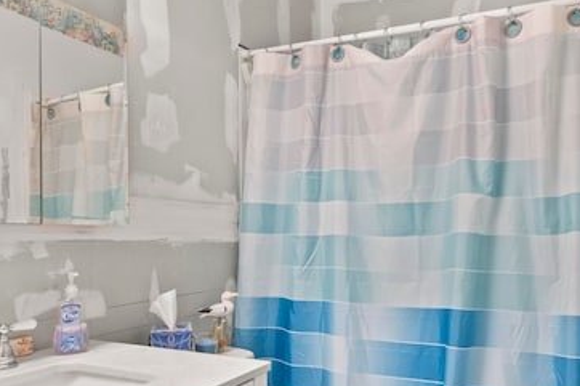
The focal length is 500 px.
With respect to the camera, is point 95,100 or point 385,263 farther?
point 385,263

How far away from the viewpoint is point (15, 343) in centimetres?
117

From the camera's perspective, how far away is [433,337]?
158 centimetres

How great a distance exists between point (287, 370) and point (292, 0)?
5.39 ft

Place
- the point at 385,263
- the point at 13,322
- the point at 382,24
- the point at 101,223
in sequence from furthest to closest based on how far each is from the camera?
the point at 382,24, the point at 385,263, the point at 101,223, the point at 13,322

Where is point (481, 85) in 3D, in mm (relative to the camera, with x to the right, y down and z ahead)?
(607, -336, 1562)

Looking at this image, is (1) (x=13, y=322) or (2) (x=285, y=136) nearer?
(1) (x=13, y=322)

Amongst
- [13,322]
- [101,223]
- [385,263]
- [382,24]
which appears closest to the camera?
[13,322]

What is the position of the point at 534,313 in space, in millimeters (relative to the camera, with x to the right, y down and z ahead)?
(749, 368, 1448)

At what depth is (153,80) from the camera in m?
1.63

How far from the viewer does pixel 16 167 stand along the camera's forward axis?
123cm

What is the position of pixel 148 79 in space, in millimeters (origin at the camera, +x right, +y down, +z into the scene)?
(-430, -344, 1613)

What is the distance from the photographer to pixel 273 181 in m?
1.91

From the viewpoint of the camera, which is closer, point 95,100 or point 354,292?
point 95,100

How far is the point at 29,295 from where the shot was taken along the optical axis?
1.24m

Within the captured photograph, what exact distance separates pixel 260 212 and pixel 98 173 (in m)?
0.65

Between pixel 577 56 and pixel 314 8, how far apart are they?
1422 millimetres

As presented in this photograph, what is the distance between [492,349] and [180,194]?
113 cm

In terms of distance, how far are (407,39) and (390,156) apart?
1.54 ft

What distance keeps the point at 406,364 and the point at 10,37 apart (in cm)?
144

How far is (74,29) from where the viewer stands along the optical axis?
1.39 meters

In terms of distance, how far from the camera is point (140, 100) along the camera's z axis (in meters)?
1.58

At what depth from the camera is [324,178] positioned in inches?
71.7
